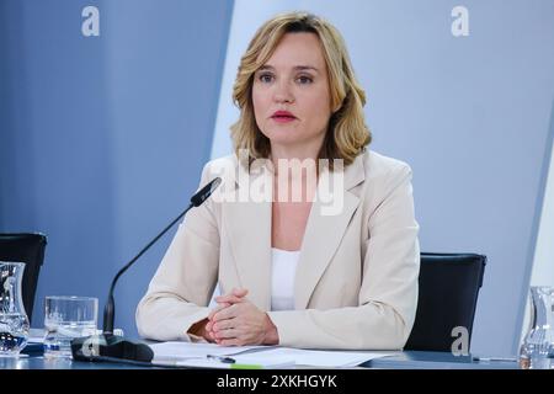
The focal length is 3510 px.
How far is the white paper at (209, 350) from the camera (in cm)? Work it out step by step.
Edges: (150, 347), (269, 347)
Real size parallel to the image plane ~ 18.1 cm
Size in the image = 269 - 150 = 119 px
Distance from the camera = focal length * real size / size in the image = 3510 * 18.1 / 119 = 533.9 cm
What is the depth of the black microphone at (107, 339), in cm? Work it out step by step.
Edges: (218, 177), (96, 361)
Real size parallel to the image plane ~ 32.8 cm
Size in the image = sqrt((218 - 96)**2 + (361 - 177)**2) = 221 px
Distance from the camera = focal length * real size / size in the image = 3510 * 32.8 / 221 = 520.9 cm
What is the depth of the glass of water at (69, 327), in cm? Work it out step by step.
Edges: (70, 296), (70, 358)
Real size parallel to the image plane ~ 9.3 cm
Size in the image = 358 - 296 = 62 px
Distance from the camera = focal length * real size / size in the image = 3510 * 9.3 / 62 = 526.5 cm
